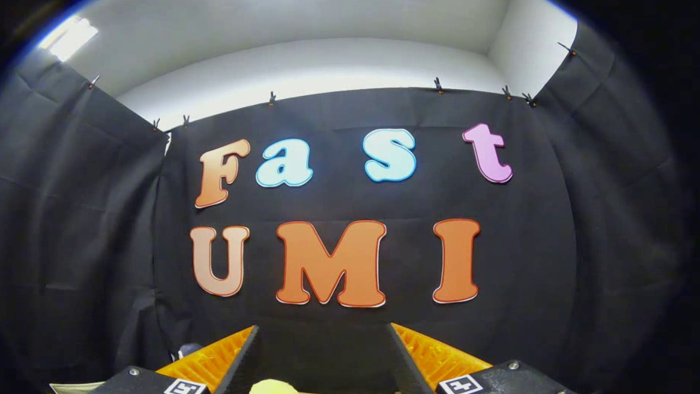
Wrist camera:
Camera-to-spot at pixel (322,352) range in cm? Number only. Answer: 65.5
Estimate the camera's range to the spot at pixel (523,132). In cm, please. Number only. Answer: 81.0
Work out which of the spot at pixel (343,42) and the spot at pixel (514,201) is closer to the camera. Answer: spot at pixel (514,201)
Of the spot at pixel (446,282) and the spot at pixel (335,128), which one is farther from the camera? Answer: spot at pixel (335,128)
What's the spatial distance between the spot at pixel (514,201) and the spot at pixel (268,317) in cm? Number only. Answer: 98.4
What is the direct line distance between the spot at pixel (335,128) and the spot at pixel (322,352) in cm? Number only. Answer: 93.5
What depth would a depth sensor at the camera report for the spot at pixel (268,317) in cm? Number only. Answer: 73.0
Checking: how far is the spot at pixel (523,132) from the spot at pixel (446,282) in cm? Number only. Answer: 75.9
